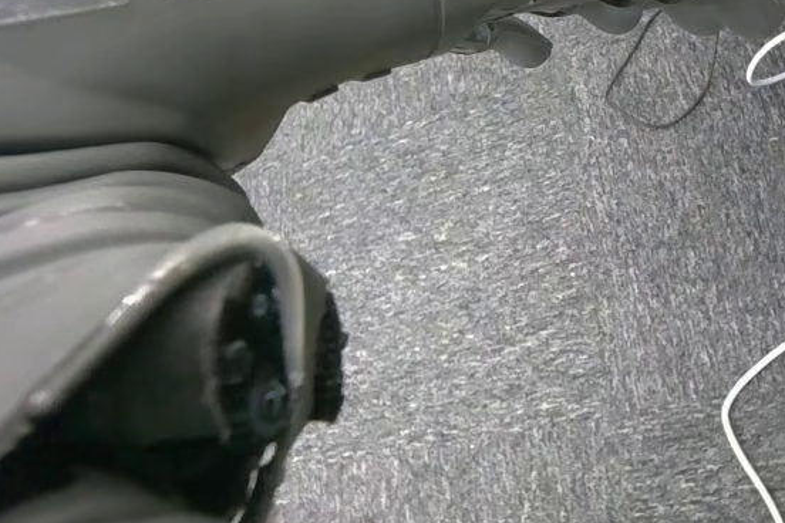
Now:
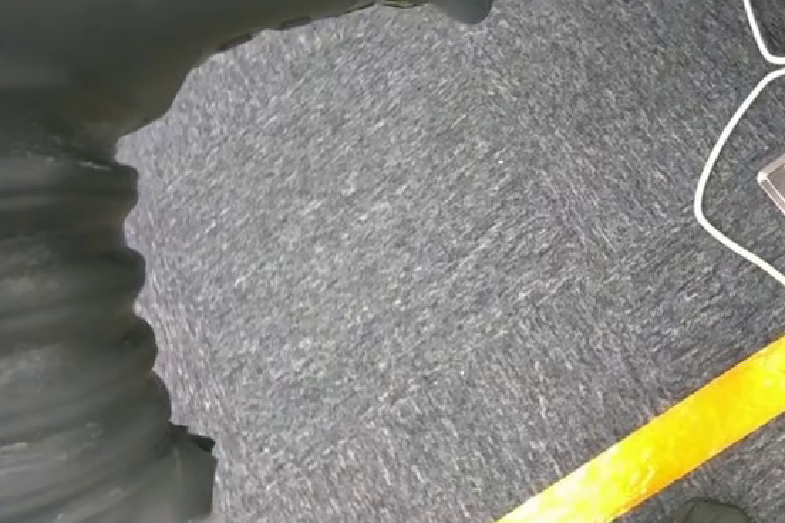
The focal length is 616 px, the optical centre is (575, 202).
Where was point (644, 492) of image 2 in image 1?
out of view
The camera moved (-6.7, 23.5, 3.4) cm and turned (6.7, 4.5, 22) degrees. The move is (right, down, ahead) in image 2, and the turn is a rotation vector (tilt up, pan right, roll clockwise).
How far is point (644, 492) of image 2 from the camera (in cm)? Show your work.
Match in image 1: out of view, so can't triangulate
Estimated depth ~ 66.4 cm
